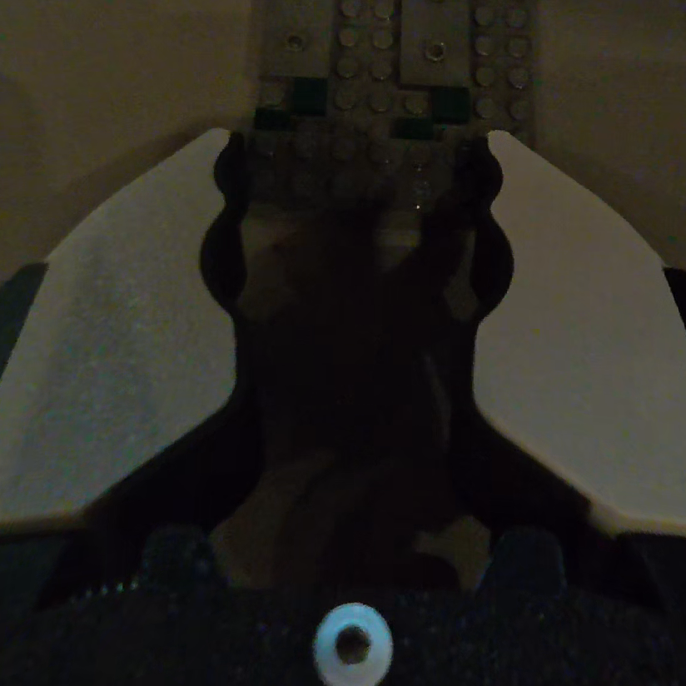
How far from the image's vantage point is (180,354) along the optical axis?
81 millimetres

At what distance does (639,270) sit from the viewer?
0.090 meters

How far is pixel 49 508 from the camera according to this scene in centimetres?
6.8

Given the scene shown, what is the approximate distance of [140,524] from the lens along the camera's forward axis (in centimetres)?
7.1

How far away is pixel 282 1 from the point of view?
14.6 cm

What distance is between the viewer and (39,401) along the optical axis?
0.250ft

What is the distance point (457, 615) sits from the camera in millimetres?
57

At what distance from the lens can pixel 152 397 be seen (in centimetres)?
7.7
